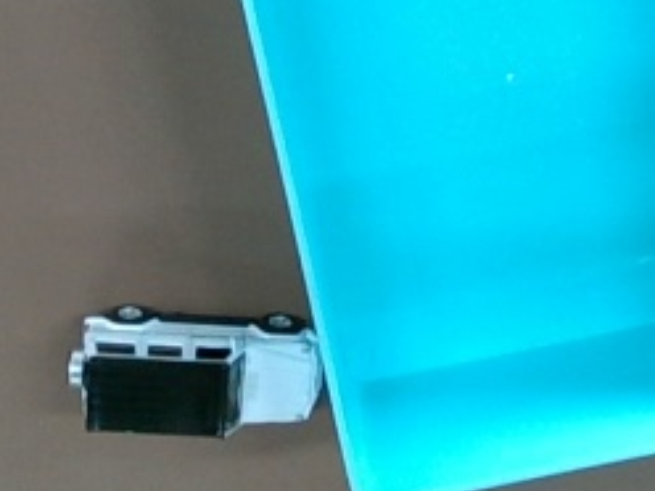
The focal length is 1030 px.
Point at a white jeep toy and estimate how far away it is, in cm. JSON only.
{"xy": [191, 373], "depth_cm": 51.3}
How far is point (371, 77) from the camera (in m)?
0.518
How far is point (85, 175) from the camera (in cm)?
53.3
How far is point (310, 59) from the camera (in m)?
0.516
